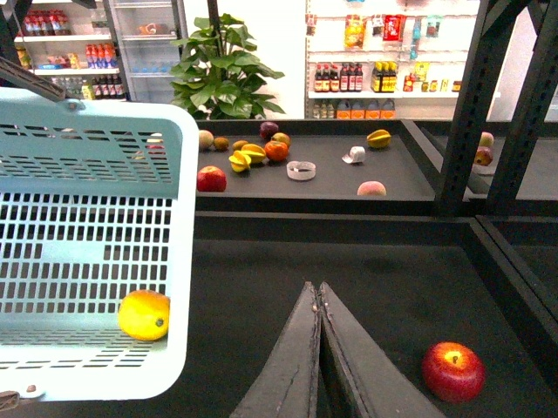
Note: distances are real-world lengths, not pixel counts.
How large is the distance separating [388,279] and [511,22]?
0.529 metres

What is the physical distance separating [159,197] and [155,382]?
31.3 centimetres

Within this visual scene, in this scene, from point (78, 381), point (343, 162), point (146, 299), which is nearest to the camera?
point (78, 381)

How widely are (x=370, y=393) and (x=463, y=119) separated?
79.7 centimetres

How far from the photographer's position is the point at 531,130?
742 mm

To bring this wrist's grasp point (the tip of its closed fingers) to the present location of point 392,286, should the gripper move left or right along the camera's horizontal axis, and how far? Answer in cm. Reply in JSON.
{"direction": "right", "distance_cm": 22.9}

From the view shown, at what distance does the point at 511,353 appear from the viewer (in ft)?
1.899

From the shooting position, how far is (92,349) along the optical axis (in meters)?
0.398

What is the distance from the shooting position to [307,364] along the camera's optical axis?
67 millimetres

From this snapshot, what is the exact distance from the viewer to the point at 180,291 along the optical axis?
325 millimetres

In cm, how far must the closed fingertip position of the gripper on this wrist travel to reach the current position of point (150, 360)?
31.3

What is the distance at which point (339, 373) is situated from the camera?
7.1cm

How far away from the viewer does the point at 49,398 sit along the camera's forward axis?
28.5 cm

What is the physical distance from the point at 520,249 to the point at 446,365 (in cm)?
47.9

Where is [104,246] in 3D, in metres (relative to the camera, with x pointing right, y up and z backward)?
(-0.262, -0.050, -0.516)

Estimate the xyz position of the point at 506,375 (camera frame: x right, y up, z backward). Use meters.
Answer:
(0.358, -0.257, -0.543)

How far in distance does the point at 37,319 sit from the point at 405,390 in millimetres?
578

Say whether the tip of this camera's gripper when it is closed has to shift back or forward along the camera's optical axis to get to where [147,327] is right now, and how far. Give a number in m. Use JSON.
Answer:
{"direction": "forward", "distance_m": 0.302}

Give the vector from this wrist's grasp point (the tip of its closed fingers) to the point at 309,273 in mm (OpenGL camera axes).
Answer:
(57, -110, -661)

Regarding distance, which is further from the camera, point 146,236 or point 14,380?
point 146,236

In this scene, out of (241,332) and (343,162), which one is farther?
(343,162)

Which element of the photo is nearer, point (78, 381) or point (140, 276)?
point (78, 381)

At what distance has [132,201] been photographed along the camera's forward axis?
21.81 inches

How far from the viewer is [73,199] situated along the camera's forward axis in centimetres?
53.6

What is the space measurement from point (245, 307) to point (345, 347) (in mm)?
633

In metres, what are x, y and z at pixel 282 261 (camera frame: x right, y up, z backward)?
(0.006, -0.111, -0.800)

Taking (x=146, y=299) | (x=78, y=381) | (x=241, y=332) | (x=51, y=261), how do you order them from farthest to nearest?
(x=241, y=332), (x=51, y=261), (x=146, y=299), (x=78, y=381)
